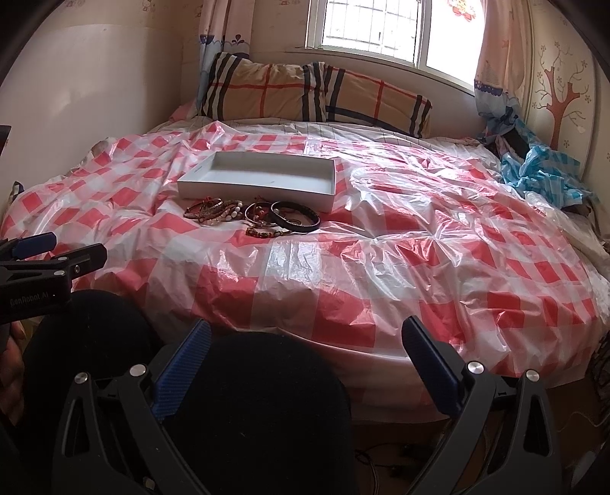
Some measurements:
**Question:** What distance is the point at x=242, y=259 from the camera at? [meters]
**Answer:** Close to 0.231 meters.

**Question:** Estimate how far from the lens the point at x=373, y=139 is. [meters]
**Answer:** Estimated at 0.861 meters.

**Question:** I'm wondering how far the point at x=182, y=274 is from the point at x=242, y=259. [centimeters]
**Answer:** They're about 6.4 centimeters apart.

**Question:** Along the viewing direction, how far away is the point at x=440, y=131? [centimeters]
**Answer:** It's about 107.5 centimeters away.

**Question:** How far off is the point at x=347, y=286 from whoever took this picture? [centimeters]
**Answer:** Maybe 23.3 centimeters.

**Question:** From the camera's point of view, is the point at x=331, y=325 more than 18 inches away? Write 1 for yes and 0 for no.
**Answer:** 0

